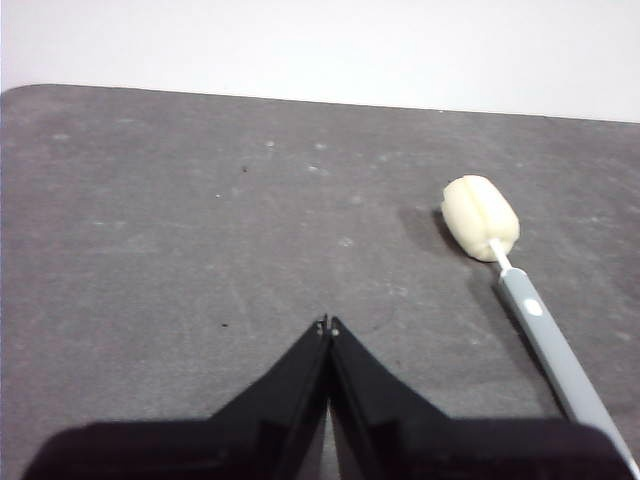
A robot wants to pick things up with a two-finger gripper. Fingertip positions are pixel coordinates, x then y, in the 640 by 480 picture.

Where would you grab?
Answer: [[466, 274], [530, 269]]

